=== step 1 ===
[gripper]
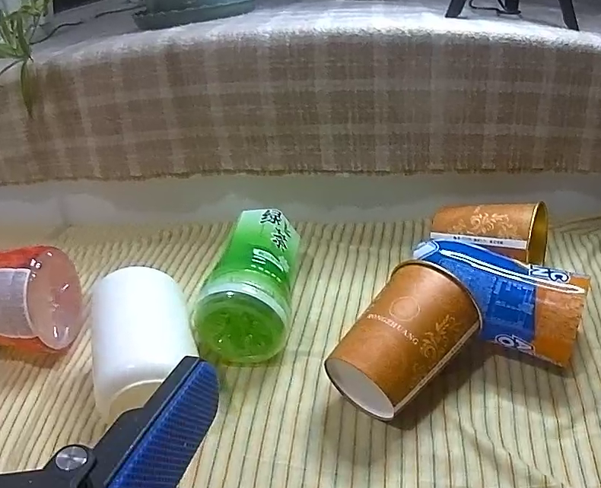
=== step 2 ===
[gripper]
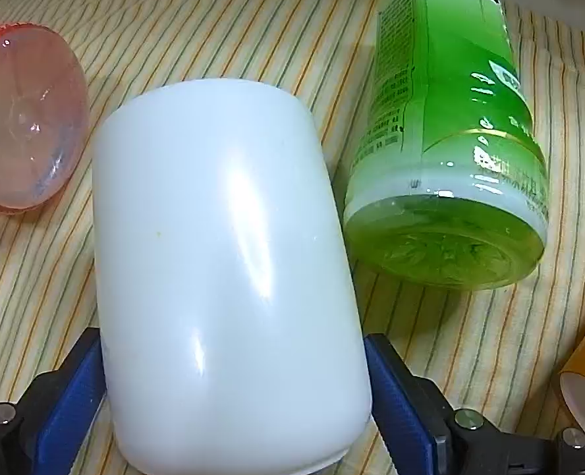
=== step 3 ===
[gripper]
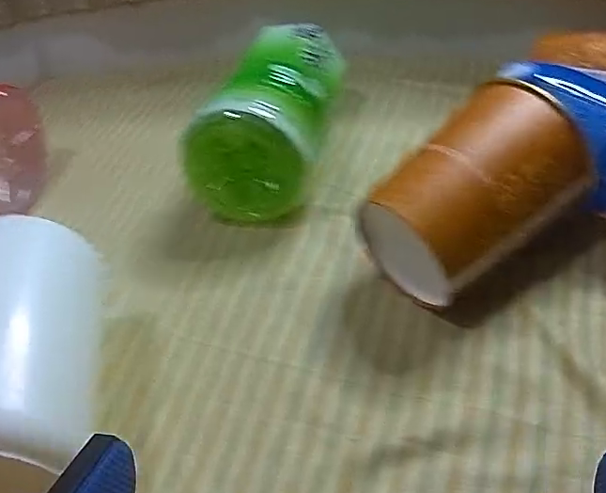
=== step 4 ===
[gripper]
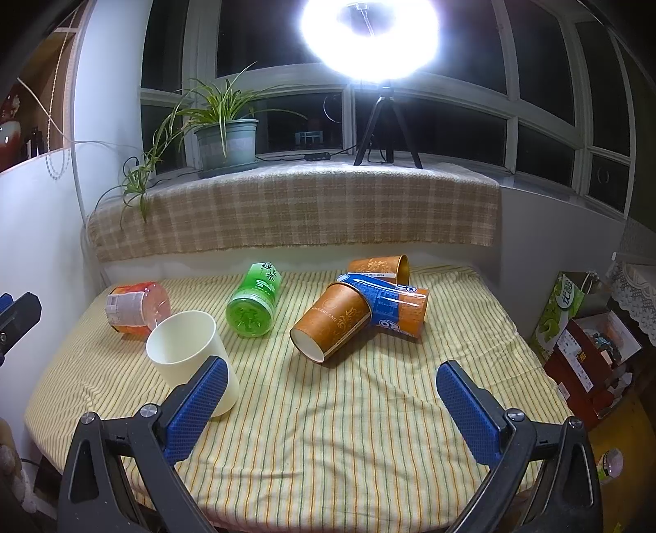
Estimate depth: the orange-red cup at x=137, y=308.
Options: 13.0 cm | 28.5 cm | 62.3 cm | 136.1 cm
28.5 cm
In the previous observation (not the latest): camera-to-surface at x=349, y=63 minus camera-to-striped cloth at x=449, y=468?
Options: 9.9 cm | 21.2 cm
21.2 cm
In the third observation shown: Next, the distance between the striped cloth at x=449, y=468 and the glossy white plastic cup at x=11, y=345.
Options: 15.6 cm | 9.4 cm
15.6 cm
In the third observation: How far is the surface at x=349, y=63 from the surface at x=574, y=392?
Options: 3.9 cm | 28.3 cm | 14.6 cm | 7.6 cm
28.3 cm
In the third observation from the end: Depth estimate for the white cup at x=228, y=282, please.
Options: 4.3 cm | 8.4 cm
8.4 cm
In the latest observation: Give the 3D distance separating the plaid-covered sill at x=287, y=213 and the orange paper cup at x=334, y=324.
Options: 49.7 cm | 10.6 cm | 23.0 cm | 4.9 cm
23.0 cm
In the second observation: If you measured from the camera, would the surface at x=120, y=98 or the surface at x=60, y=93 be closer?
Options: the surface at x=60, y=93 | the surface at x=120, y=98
the surface at x=60, y=93
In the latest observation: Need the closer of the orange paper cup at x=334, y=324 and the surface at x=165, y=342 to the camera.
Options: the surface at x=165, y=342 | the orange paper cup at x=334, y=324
the surface at x=165, y=342
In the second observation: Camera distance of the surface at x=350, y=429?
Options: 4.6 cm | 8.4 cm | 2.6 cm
8.4 cm
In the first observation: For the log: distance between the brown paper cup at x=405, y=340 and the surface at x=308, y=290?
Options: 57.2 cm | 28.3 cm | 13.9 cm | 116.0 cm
13.9 cm
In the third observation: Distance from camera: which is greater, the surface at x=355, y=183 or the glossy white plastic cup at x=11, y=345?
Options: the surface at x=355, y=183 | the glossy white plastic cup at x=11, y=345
the surface at x=355, y=183
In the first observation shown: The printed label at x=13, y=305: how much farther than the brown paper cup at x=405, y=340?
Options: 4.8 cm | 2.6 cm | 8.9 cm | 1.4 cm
4.8 cm
